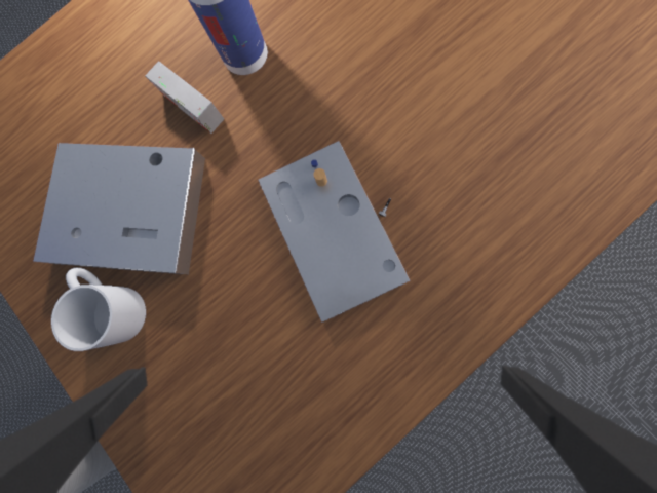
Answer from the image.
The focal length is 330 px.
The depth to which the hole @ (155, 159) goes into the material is 1.6 cm.
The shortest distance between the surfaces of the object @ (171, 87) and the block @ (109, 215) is 3.7 cm.
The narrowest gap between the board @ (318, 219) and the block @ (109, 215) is 8.3 cm.
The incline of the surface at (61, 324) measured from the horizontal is 90°.
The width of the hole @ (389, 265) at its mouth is 1.6 cm.
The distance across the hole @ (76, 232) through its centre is 1.5 cm.
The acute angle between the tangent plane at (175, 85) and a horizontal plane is 0°.
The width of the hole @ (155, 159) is 1.9 cm.
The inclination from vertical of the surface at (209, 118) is 0°.
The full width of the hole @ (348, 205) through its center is 2.8 cm.
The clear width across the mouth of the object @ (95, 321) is 6.8 cm.
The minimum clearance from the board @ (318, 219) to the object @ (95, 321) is 20.5 cm.
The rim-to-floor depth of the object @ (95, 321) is 5.8 cm.
